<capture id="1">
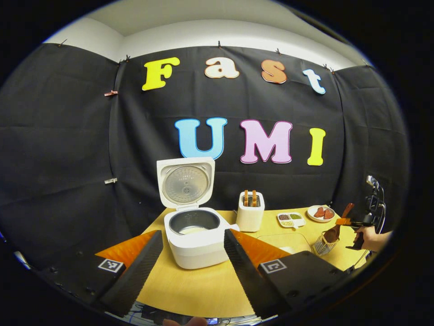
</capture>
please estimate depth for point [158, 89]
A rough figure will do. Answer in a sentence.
The camera is 826 millimeters from point [158, 89].
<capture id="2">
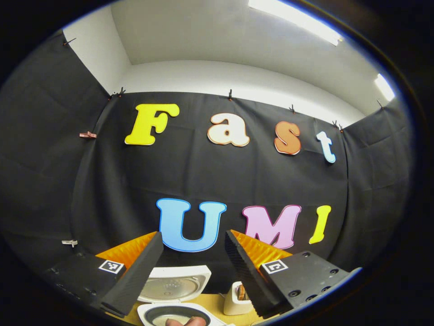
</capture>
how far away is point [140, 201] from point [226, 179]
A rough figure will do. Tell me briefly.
roughly 440 millimeters
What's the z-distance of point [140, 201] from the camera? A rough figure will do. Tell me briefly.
596 millimeters or so.
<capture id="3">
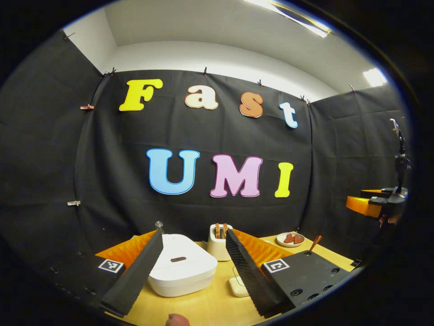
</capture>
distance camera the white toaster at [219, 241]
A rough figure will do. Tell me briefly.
Close to 568 millimeters.
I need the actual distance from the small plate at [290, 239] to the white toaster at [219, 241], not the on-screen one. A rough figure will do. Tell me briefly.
Best guess: 577 millimeters.
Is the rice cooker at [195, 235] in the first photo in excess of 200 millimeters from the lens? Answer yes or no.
yes
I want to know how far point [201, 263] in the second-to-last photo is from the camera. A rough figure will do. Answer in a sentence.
That's 540 millimeters.
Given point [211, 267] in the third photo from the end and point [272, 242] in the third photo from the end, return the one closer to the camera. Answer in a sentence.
The nearer one is point [211, 267] in the third photo from the end.
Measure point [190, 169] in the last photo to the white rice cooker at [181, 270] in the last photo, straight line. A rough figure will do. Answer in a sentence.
It comes to 653 millimeters.
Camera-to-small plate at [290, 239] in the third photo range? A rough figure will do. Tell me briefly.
Somewhere near 779 millimeters.
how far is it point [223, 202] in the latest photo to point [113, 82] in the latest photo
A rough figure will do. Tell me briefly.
Close to 1340 millimeters.
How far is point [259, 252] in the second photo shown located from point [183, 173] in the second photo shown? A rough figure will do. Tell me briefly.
Just about 627 millimeters.
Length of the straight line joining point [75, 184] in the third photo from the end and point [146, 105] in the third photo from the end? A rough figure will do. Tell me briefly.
roughly 753 millimeters
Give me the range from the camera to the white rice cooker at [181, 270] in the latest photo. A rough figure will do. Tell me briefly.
309 millimeters from the camera.
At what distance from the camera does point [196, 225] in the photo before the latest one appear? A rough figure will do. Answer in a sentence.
It's about 608 millimeters away.
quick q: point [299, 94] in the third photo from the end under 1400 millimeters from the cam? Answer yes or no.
yes
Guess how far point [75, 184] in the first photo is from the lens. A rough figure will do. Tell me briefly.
Maybe 516 millimeters.
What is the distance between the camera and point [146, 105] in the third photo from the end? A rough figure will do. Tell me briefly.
840 millimeters, roughly.
